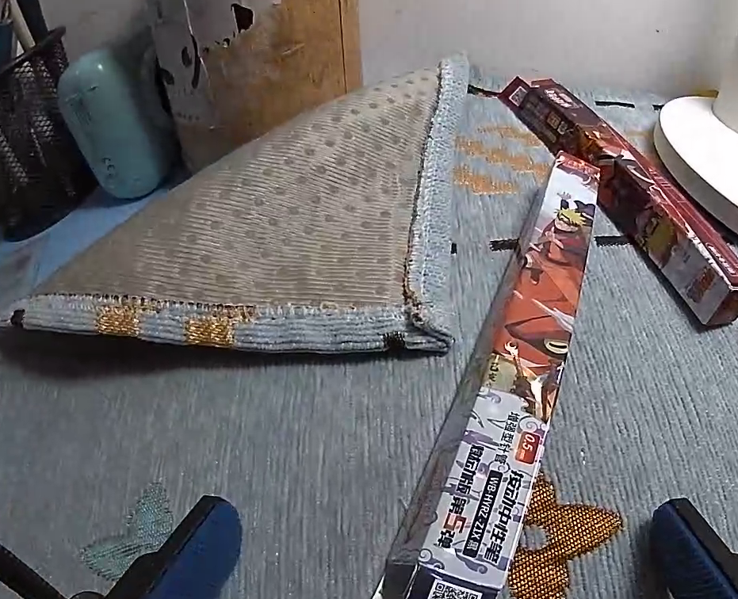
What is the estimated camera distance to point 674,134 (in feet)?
0.64

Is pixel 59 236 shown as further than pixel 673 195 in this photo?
Yes

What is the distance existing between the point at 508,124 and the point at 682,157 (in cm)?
9.1

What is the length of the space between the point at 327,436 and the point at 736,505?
116 millimetres

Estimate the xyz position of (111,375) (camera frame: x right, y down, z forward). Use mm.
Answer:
(-90, 23, 151)

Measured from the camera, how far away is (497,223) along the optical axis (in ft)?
0.59

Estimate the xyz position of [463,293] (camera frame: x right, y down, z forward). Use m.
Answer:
(0.031, -0.002, 0.158)

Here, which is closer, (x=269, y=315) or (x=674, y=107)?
(x=269, y=315)

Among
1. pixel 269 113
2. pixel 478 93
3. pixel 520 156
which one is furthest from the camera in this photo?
pixel 478 93

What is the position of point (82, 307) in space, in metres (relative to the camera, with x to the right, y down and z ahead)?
(-0.091, -0.001, 0.136)

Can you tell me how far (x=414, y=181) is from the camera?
0.597 ft

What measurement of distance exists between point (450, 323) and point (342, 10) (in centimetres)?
13.7

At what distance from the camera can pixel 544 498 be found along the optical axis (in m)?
0.11

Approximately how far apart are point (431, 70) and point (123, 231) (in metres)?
0.15

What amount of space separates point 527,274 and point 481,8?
19.0cm

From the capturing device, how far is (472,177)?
0.20m

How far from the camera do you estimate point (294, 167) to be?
0.17 meters

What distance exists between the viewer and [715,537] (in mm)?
72

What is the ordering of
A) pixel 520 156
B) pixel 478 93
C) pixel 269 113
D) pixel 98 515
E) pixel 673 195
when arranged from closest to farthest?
pixel 98 515 < pixel 673 195 < pixel 269 113 < pixel 520 156 < pixel 478 93

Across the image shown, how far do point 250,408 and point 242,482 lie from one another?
23 mm

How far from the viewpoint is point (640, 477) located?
107 mm

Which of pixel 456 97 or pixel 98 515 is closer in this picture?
pixel 98 515

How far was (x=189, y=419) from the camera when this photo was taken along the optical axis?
13.6 cm
